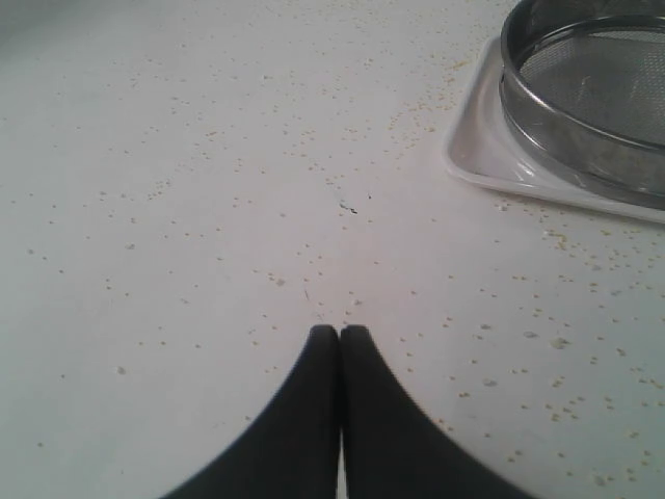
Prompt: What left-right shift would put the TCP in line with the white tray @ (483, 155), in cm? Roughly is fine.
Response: right by 10

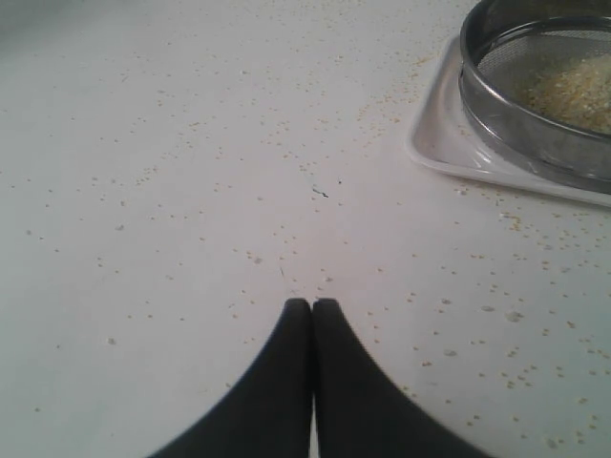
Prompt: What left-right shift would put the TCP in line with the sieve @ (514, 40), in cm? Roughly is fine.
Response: right by 18

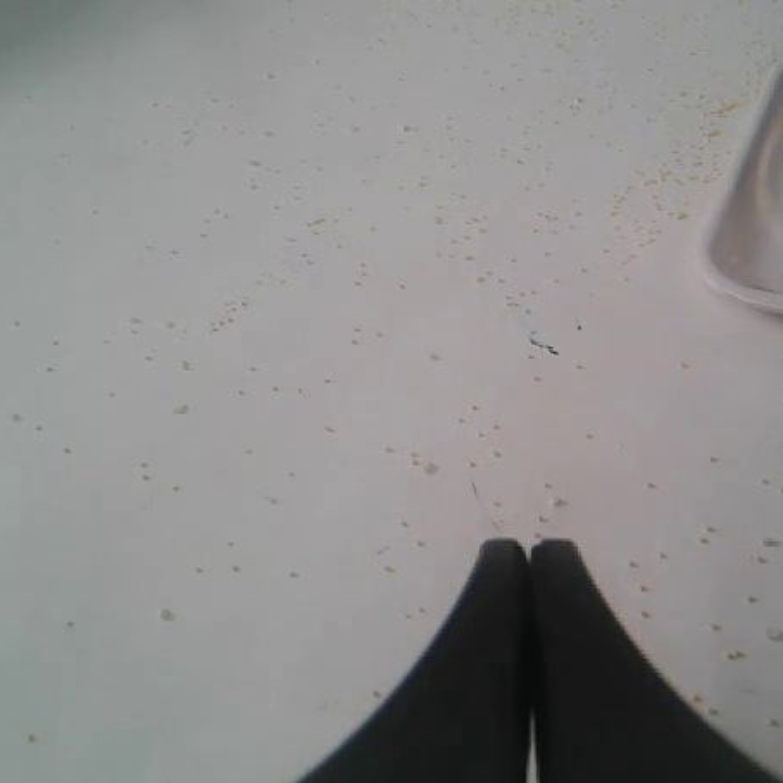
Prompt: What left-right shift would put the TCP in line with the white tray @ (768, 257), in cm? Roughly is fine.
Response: right by 10

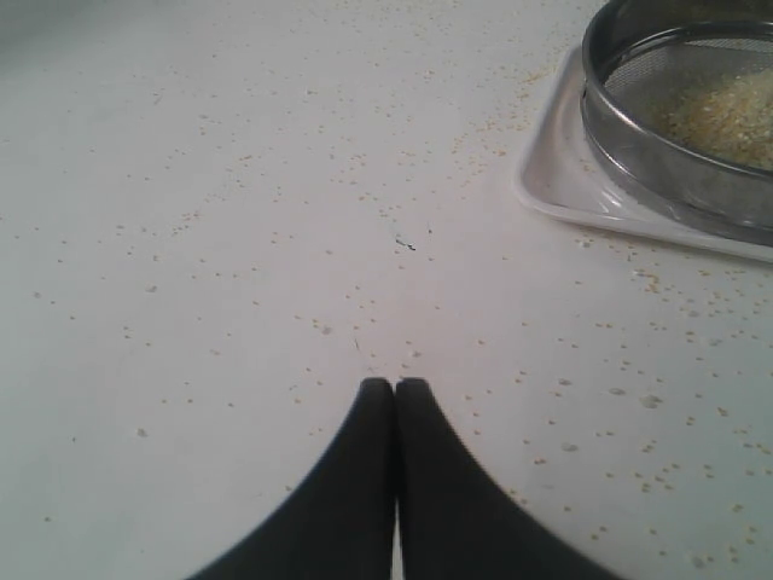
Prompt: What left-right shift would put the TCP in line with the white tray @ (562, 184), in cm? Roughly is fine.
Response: right by 10

